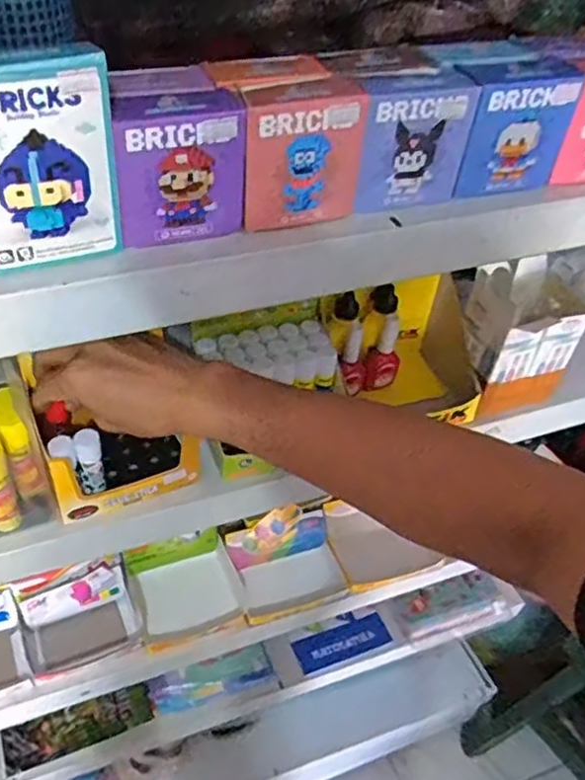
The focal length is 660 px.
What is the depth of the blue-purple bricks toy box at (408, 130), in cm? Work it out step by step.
Edges: (398, 46), (398, 208)
Real size ~ 11.2 cm
Apparent size = 208 - 46 = 162 px
Depth = focal length * real size / apparent size = 660 * 11.2 / 162 = 45.6 cm
